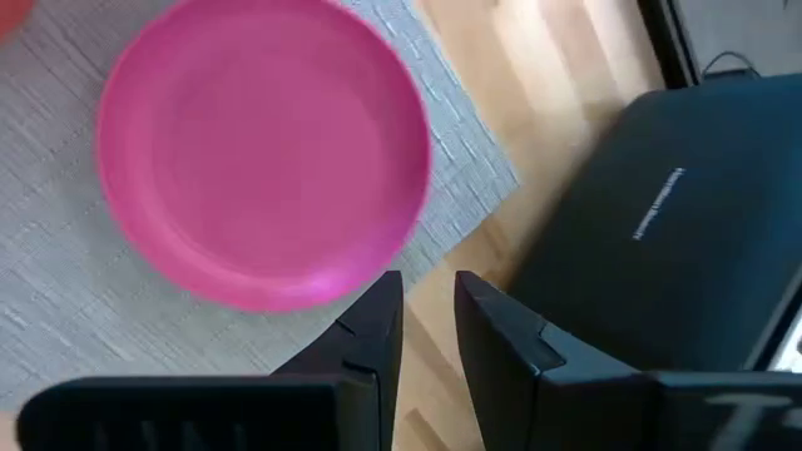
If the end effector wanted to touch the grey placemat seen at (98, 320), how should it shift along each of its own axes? Relative to the gripper's fingertips, the grey placemat seen at (98, 320) is positioned 201mm left, 89mm down and 121mm forward.
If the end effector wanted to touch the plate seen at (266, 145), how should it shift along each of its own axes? Relative to the gripper's fingertips, the plate seen at (266, 145) is positioned 98mm left, 11mm up and 172mm forward.
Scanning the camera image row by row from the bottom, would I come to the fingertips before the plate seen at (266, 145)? Yes.
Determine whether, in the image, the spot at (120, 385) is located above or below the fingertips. In the image, the spot at (120, 385) is below the fingertips.
